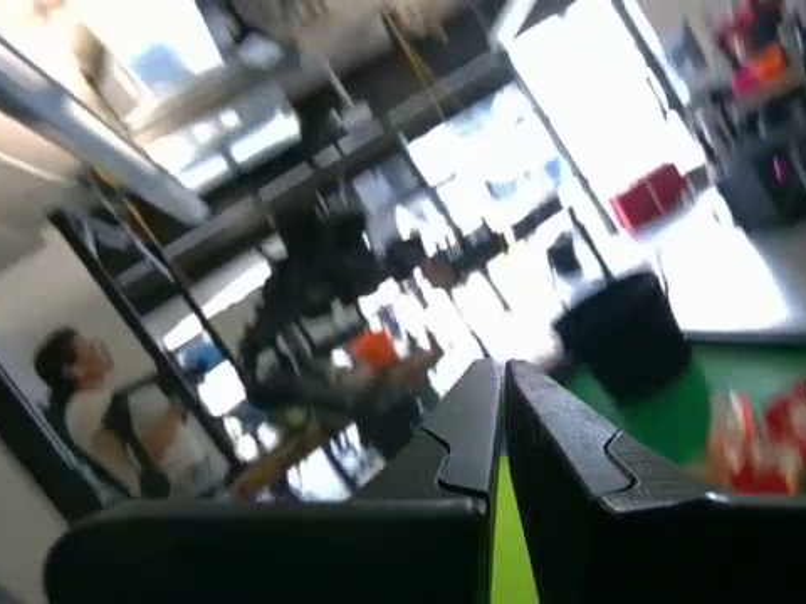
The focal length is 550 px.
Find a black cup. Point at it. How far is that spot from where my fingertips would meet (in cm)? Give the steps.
Where the fingertips would meet: at (513, 392), depth ≈ 10.9 cm
Black cup: at (618, 333), depth ≈ 58.6 cm
Forward = object depth - fingertip depth = 58.6 - 10.9 = 47.7 cm
Right of the fingertips ≈ 16.0 cm
Down from the fingertips ≈ 1.8 cm
Distance = sqrt(forward^2 + right^2 + down^2) = sqrt(47.7^2 + 16.0^2 + 1.8^2) = 50.3 cm
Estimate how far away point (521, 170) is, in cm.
463.6
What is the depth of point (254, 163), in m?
4.406
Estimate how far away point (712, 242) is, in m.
3.938
